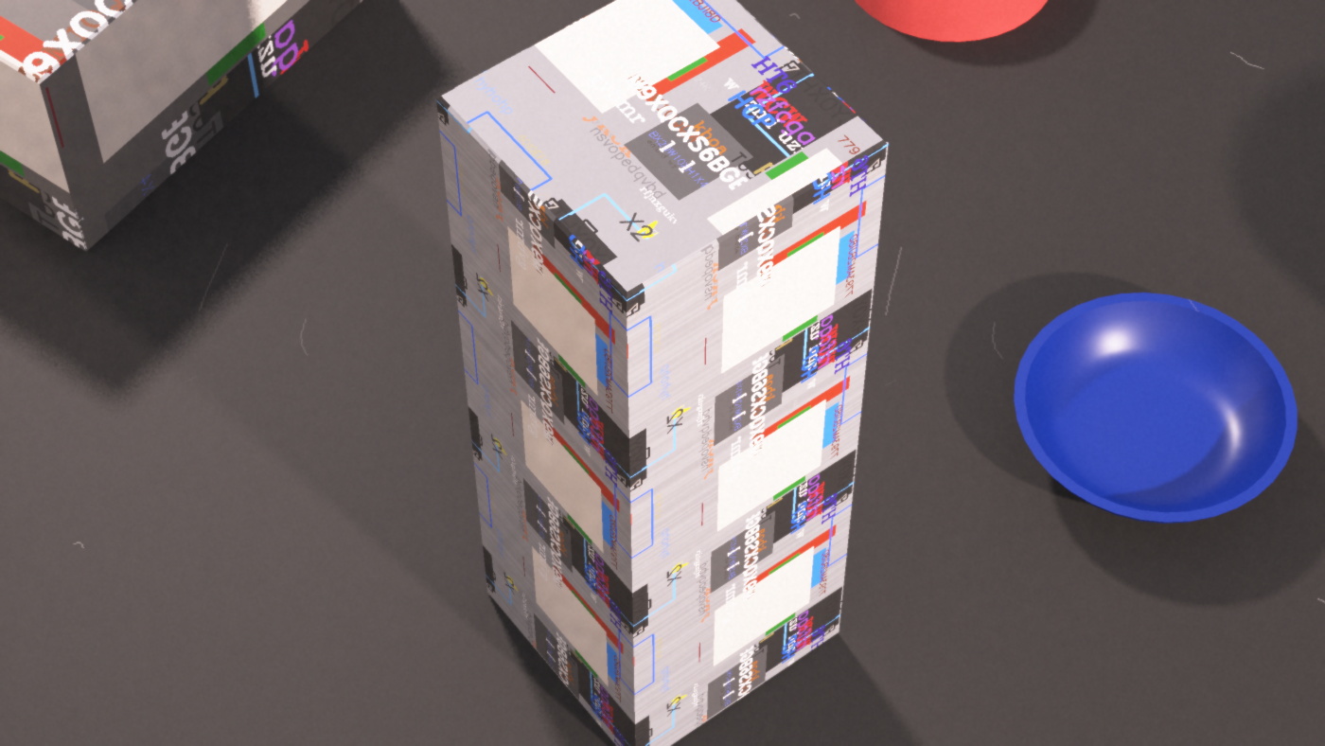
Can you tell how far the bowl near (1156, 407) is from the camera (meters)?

The distance from the camera to the bowl near (1156, 407) comes out to 0.739 meters.

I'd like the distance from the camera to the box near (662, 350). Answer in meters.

The camera is separated from the box near (662, 350) by 0.543 meters.

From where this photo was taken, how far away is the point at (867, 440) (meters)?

The range from the camera to the point at (867, 440) is 0.738 meters.

